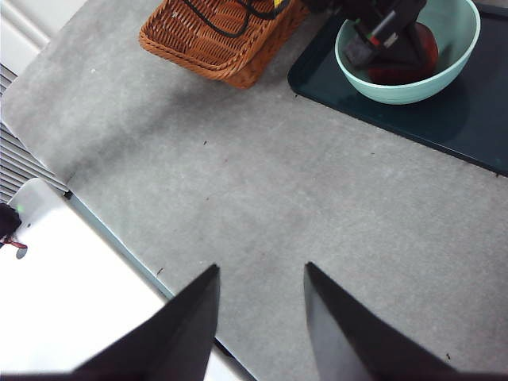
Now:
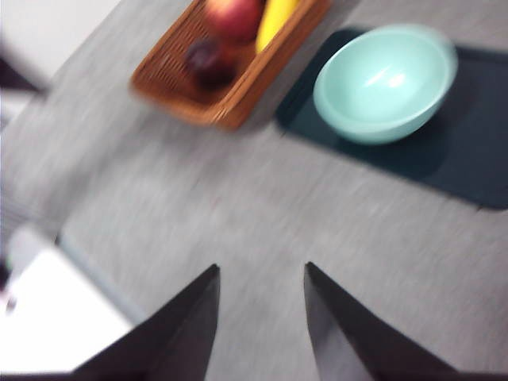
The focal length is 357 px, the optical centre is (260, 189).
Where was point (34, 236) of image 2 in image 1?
[42, 190]
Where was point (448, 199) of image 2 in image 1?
[467, 163]
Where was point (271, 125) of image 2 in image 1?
[285, 84]
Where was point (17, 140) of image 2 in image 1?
[24, 93]
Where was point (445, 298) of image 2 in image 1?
[457, 261]
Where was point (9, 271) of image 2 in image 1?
[18, 222]
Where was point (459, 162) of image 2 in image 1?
[482, 125]
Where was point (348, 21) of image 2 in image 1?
out of view
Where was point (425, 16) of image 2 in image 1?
out of view
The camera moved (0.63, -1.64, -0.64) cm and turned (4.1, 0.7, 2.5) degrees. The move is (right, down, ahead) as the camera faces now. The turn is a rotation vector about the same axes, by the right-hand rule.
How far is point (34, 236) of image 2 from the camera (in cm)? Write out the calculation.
In image 1: (42, 190)
Lens distortion: small
Corrected for the turn = (42, 190) rotated by (-4.1, -0.7, -2.5) degrees = (36, 225)
Parallax in y = 225 - 236 = -11 px
Pixels from centre = 225 - 189 = 36 px
Depth = (focal length · move down - pixels from centre · move ahead) / parallax = (357 · (-1.64) - 36 · (-0.64)) / (-11) = (-585.48 - (-23.04)) / (-11) = -562.44 / (-11) = 51.1 cm
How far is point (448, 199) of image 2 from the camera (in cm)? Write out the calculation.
In image 1: (467, 163)
Lens distortion: small
Corrected for the turn = (467, 163) rotated by (-4.1, -0.7, -2.5) degrees = (460, 180)
Parallax in y = 180 - 199 = -19 px
Pixels from centre = 180 - 189 = -9 px
Depth = (focal length · move down - pixels from centre · move ahead) / parallax = (357 · (-1.64) - (-9) · (-0.64)) / (-19) = (-585.48 - 5.76) / (-19) = -591.24 / (-19) = 31.1 cm
